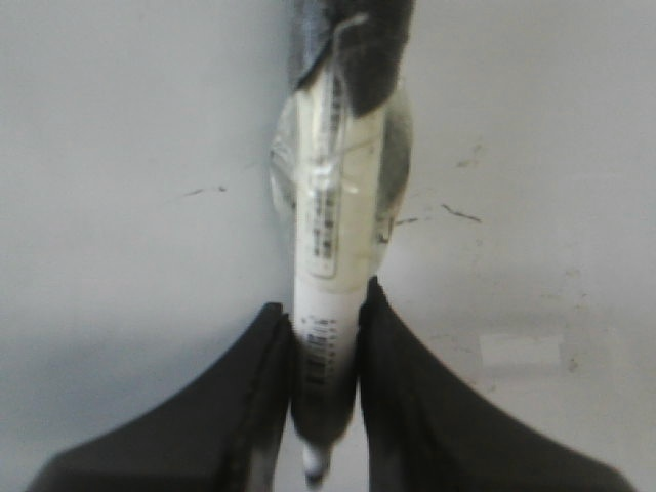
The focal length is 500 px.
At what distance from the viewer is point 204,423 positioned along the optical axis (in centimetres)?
6.8

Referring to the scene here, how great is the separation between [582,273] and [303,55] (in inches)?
3.53

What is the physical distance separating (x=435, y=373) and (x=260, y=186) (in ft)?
0.194

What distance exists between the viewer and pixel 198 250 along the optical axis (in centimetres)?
12.6

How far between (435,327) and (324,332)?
40 mm

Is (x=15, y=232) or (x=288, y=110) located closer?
(x=288, y=110)

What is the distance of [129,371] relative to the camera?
0.463 ft

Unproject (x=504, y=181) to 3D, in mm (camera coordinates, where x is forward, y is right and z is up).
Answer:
(119, 42, 10)

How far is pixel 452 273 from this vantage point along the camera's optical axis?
0.129 metres

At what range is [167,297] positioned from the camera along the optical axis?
0.432 ft

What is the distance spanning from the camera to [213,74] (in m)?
0.110

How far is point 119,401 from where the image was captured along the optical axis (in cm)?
14.5

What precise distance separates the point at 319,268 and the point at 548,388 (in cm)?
8.5

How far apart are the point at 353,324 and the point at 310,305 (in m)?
0.011

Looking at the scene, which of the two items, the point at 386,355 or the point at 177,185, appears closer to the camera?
the point at 386,355

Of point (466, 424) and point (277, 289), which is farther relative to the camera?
point (277, 289)

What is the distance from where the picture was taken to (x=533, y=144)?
0.116m

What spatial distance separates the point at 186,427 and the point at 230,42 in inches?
3.03

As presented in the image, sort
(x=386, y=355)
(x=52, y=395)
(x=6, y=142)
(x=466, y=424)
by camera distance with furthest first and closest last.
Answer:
(x=52, y=395) → (x=6, y=142) → (x=386, y=355) → (x=466, y=424)

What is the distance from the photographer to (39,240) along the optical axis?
0.125 metres

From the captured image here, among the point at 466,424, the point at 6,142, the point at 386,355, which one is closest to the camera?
the point at 466,424

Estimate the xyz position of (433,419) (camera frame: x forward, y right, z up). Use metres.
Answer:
(0.071, 0.015, -0.028)

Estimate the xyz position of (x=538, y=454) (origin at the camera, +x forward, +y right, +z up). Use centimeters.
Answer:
(6.4, 2.7, -2.9)
